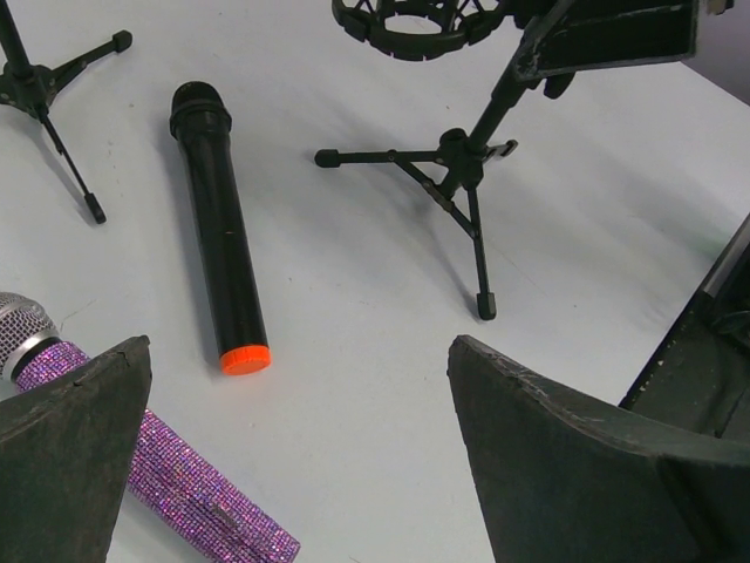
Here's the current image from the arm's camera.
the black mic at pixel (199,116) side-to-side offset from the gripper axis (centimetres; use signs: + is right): -8
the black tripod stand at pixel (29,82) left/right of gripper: left
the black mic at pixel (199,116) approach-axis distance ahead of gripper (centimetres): 27
